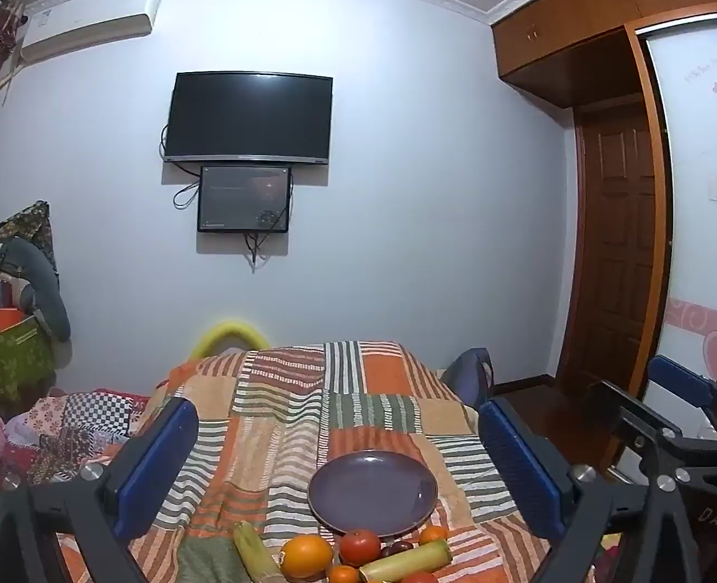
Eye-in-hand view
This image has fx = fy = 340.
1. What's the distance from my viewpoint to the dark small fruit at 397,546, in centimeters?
~33.0 cm.
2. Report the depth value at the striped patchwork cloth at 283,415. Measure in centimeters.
~64.4 cm.
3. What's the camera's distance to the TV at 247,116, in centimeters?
~126.8 cm.
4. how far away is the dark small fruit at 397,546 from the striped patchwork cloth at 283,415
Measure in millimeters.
~380 mm.
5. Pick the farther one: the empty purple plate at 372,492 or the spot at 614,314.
The spot at 614,314.
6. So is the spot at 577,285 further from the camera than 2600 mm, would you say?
No.
